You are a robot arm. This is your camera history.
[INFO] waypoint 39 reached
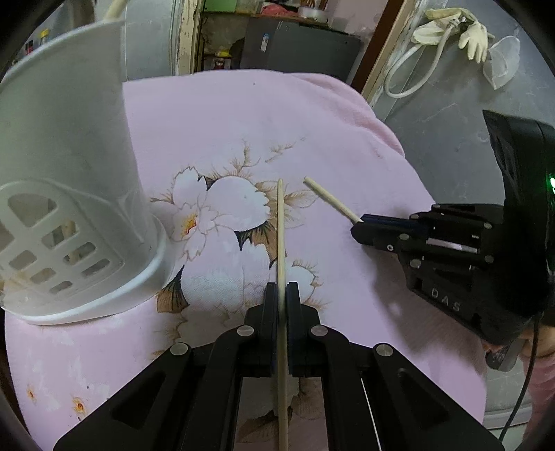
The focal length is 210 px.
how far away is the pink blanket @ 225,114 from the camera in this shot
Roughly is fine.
8 inches
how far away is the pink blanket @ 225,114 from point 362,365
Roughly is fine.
10 inches
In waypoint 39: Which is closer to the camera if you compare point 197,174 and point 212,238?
Point 212,238
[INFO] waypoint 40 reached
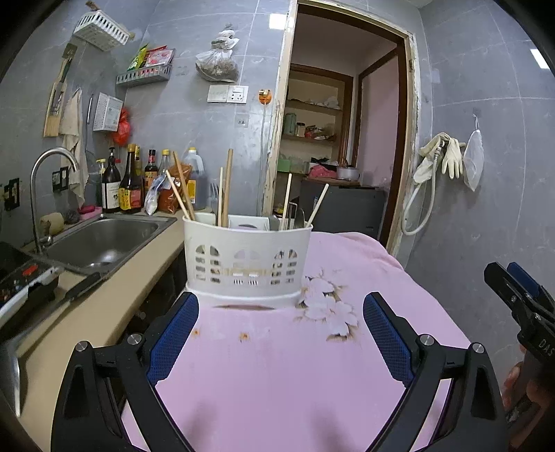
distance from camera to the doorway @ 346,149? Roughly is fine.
79 inches
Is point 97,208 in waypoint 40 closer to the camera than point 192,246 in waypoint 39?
No
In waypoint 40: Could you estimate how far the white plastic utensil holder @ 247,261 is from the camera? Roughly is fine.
11 inches
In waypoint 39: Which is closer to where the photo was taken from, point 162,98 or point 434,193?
Point 162,98
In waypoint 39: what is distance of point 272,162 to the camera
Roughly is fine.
7 inches
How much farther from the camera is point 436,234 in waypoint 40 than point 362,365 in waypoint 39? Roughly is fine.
32 inches
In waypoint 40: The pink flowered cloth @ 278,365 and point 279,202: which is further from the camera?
Point 279,202
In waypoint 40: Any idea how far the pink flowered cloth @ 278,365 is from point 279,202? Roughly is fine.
84 inches
